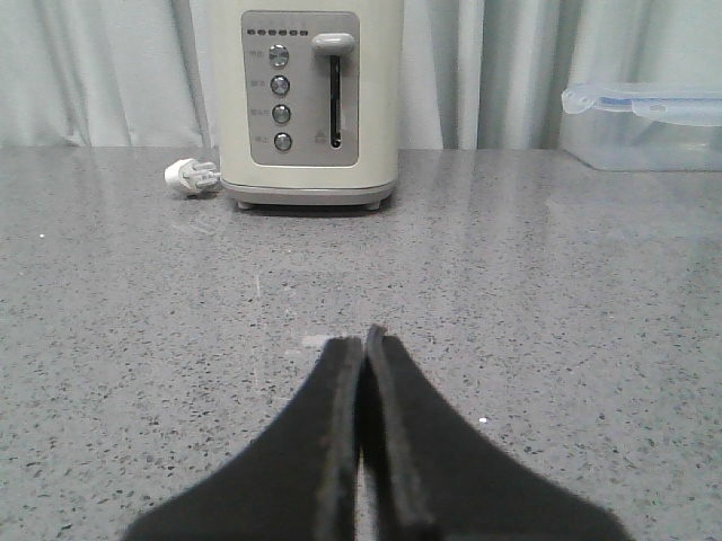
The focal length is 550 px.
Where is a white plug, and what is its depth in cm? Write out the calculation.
Location: (192, 177)
Edge pixels: (192, 159), (192, 194)
Size in pixels = 194 - 159 = 35 px
Physical size ≈ 3.2 cm
Depth = focal length × physical size / size in pixels = 550 × 3.2 / 35 = 50.3 cm
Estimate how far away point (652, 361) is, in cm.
27.1
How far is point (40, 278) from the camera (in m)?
0.35
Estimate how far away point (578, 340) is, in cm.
28.6
